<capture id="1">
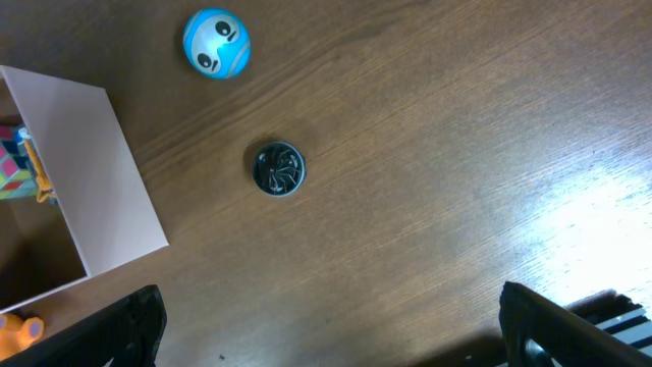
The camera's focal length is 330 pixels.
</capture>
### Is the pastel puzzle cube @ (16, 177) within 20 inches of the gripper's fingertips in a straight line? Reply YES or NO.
YES.

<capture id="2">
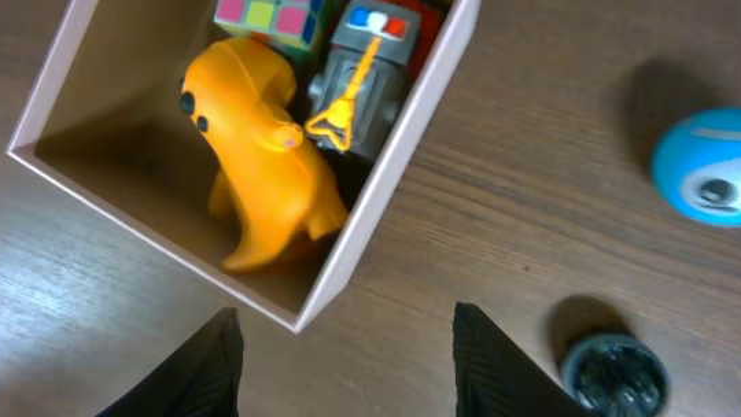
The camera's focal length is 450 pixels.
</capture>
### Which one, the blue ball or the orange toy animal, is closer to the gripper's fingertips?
The orange toy animal.

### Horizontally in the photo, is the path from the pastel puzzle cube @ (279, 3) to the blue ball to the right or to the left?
Right.

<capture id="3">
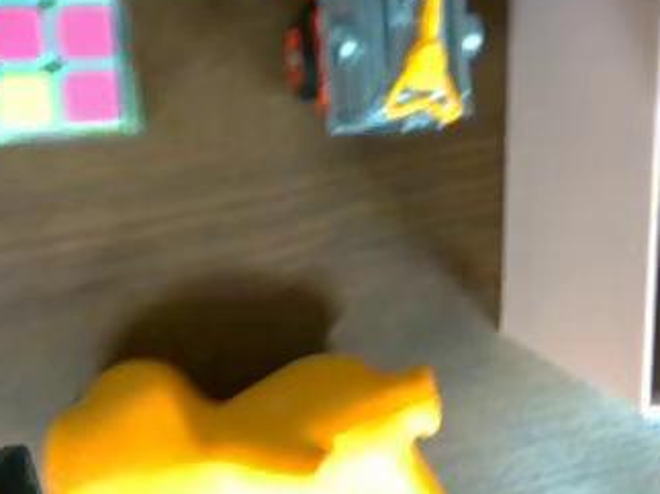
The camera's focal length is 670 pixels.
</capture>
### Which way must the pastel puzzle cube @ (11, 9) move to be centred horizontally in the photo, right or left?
Right.

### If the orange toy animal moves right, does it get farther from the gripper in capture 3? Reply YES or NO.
NO.

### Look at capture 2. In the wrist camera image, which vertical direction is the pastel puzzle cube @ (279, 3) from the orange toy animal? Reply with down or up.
Up.

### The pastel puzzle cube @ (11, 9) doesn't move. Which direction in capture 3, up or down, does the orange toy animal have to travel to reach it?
Up.

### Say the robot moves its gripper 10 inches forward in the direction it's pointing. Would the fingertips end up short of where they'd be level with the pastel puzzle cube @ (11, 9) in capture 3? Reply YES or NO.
NO.

